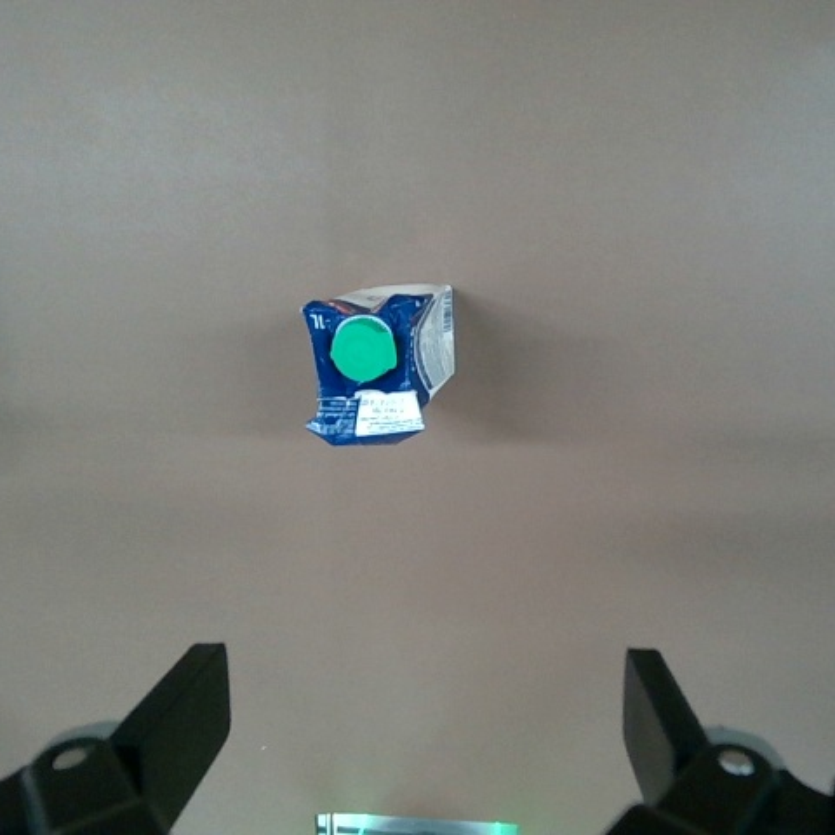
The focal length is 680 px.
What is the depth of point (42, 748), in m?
0.644
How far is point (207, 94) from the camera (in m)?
0.503
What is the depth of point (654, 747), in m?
0.121
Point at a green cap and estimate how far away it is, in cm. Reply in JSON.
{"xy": [362, 352], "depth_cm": 34.3}
